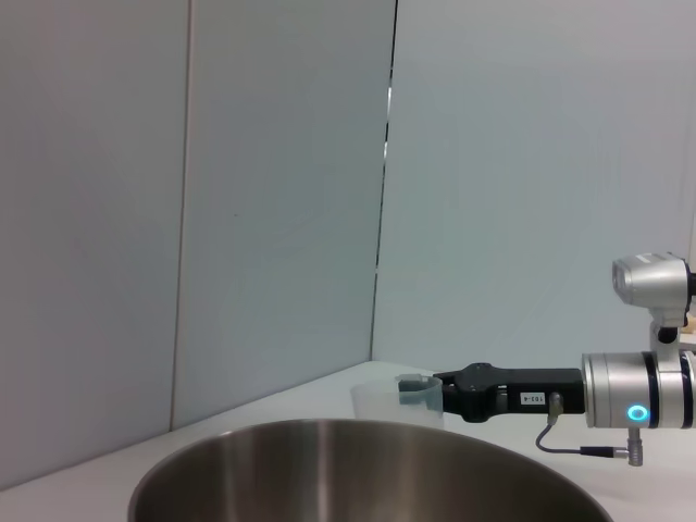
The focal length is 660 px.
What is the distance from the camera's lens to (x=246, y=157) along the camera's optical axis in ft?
2.237

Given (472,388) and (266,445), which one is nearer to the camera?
(266,445)

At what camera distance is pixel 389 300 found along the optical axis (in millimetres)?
968

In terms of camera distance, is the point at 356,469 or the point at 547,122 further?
the point at 547,122

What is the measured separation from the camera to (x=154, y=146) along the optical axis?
574 mm

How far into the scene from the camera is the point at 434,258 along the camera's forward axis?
932mm

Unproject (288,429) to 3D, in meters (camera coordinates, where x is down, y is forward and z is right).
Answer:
(0.100, 0.400, -0.031)

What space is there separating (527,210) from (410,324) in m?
0.231

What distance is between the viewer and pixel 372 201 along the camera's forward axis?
934 millimetres

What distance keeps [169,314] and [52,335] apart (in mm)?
119

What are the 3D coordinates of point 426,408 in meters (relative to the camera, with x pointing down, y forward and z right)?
(0.118, 0.542, 0.070)

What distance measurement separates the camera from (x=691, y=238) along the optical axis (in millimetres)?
779

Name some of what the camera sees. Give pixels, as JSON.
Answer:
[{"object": "small clear plastic cup", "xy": [397, 401]}]

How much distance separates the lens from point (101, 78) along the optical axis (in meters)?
0.521

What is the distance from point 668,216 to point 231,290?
1.692ft

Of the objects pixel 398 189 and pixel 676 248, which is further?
pixel 398 189

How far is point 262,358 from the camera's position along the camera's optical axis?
74.0 centimetres

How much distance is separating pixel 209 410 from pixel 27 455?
0.197 m
